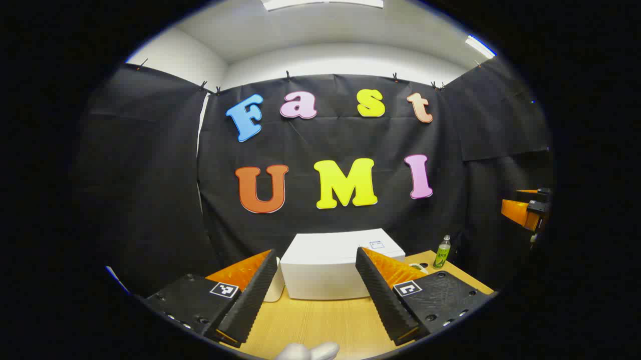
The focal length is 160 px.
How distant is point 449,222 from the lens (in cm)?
76.8

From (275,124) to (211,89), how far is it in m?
0.74

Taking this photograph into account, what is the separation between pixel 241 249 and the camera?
31.93 inches

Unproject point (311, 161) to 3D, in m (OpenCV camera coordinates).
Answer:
(-0.037, -0.129, 0.861)

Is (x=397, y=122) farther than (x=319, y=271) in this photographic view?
Yes

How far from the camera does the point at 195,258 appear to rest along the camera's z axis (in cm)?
62.4

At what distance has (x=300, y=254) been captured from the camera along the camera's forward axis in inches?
18.63

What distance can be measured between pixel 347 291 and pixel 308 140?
0.84m

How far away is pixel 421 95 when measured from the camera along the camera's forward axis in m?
0.84

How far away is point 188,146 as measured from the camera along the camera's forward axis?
706 millimetres

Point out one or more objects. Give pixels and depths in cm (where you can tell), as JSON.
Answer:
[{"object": "wooden table", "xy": [320, 320]}, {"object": "bottle", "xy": [442, 251], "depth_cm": 47.2}, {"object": "white microwave", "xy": [325, 270], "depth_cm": 41.6}]

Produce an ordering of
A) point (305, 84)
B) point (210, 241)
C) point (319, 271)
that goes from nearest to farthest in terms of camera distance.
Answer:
point (319, 271), point (210, 241), point (305, 84)

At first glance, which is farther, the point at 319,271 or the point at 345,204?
the point at 345,204

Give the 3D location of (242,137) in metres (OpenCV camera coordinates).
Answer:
(-0.455, -0.301, 0.843)

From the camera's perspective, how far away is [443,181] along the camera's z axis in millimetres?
796

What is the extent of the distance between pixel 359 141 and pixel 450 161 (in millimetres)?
642

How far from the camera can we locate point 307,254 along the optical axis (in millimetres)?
477

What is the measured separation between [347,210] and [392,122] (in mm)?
680
